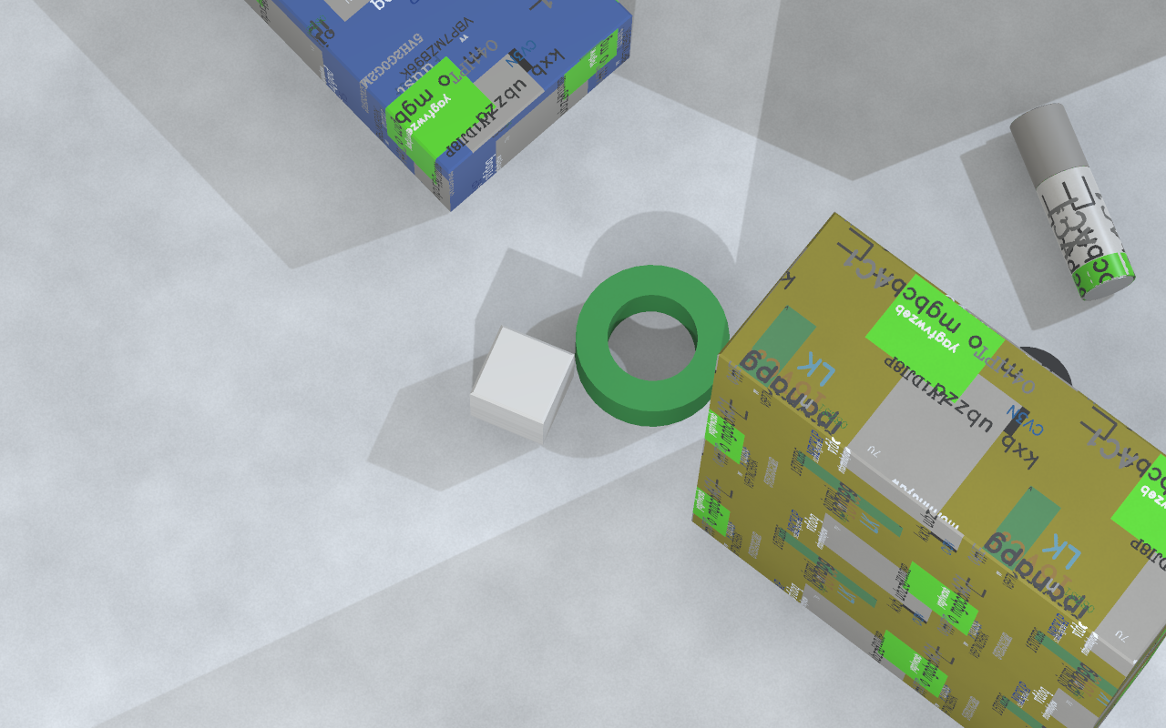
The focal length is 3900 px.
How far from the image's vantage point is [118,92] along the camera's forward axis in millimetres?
1424

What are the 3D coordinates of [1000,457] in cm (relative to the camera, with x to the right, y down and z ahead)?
(12.7, 2.8, 118.2)

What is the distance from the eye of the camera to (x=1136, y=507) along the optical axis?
1178 millimetres

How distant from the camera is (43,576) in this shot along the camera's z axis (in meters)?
1.37

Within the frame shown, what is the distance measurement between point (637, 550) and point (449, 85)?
7.00 inches

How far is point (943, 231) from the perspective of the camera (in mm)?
1412

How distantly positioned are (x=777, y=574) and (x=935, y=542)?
0.17 m

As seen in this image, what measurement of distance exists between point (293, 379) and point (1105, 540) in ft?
1.12

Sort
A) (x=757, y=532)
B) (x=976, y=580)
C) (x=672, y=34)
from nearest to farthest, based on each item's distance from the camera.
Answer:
(x=976, y=580) < (x=757, y=532) < (x=672, y=34)

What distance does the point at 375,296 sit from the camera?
4.599 ft

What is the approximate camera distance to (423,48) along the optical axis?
1386 mm

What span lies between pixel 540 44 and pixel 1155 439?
0.26 meters

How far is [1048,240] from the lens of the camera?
4.632 feet

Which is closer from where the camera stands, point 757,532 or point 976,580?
point 976,580

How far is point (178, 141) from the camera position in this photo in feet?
4.65

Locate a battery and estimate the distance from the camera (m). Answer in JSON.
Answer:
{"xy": [1072, 202], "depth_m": 1.394}

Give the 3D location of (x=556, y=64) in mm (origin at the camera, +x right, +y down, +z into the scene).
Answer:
(-10, -107, 1385)

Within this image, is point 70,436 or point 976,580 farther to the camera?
point 70,436
